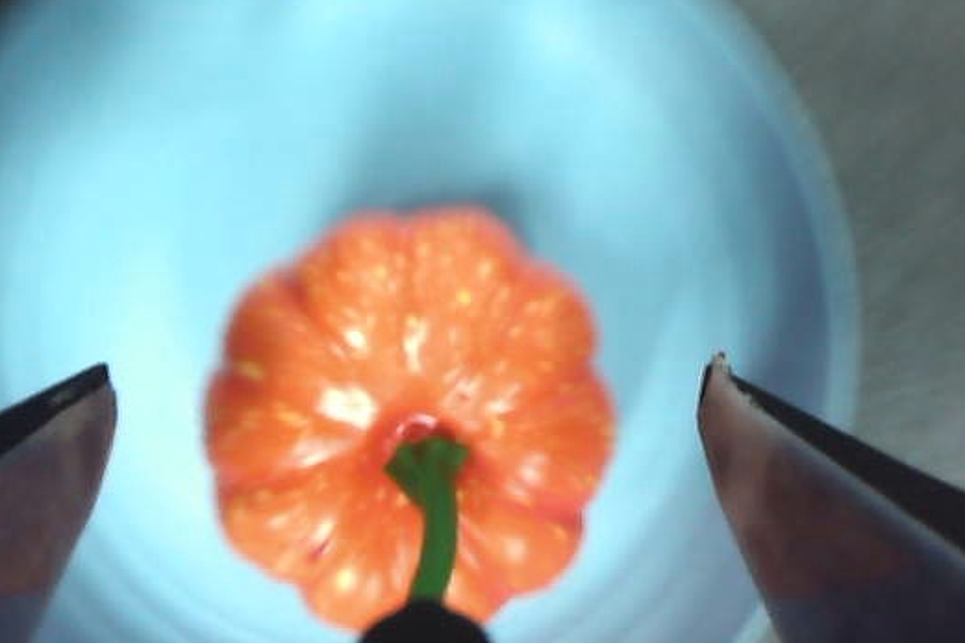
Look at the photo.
What's the left/right, up/down, in/out move that gets the jaws onto the orange pumpkin at (413, 416)? Round it. Reply in plain English.
=> About 0 centimeters right, 1 centimeter down and 1 centimeter forward.
aim check on the blue plate at (360, 25), tolerance 2.5 centimeters
=> No
How far must I push the gripper forward so the fingertips line up with the blue plate at (360, 25)? Round it. Reply in plain English.
=> I'd say 9 centimeters.
